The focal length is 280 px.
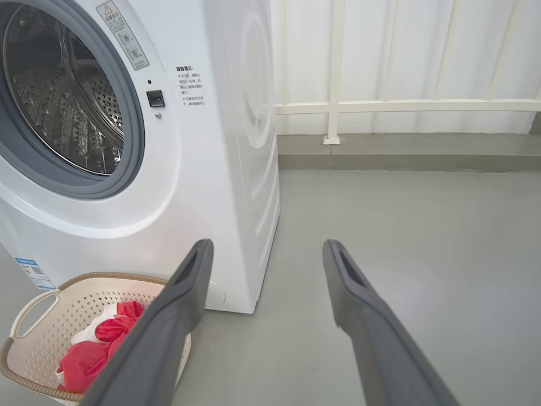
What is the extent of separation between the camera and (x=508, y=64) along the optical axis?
1.216m

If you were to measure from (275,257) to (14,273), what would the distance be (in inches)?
33.87

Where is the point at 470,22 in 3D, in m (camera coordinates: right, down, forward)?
(0.821, -0.742, 1.182)

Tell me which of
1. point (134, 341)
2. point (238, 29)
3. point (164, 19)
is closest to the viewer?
point (134, 341)

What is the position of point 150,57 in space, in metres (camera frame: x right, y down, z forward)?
(-0.165, -0.198, 0.382)

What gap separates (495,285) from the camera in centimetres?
68.5

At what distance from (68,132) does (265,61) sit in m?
0.568

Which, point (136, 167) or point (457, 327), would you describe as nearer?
point (136, 167)

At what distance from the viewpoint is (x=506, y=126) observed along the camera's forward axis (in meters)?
1.349

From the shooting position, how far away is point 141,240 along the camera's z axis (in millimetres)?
540

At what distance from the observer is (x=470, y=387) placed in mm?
479

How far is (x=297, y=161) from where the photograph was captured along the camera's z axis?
1.333m

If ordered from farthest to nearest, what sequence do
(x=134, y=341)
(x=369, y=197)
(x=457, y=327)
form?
1. (x=369, y=197)
2. (x=457, y=327)
3. (x=134, y=341)

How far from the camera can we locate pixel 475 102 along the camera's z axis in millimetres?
1233

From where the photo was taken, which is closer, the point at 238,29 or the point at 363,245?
the point at 238,29

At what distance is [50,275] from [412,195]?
1211mm

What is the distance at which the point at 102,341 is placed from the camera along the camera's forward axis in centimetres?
49.4

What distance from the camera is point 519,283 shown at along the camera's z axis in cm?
68.4

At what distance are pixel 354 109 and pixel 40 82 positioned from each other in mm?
1165

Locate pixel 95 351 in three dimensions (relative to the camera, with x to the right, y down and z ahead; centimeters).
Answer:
(-29.3, 24.8, 42.4)

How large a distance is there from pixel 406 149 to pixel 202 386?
1.227 meters

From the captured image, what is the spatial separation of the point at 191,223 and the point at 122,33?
0.972 ft

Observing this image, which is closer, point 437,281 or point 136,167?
point 136,167
